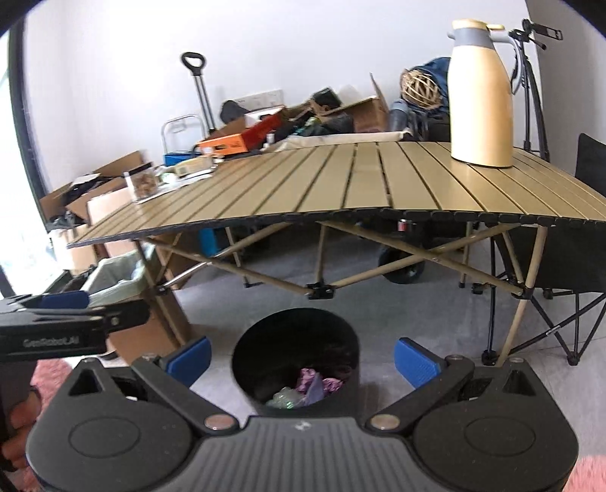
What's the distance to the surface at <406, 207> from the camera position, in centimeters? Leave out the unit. 31
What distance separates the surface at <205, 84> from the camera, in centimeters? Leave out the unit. 122
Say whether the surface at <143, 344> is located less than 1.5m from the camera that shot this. Yes.
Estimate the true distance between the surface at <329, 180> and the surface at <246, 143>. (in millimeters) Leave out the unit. 574
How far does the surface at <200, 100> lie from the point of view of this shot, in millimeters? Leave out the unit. 1050
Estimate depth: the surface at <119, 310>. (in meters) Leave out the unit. 0.16
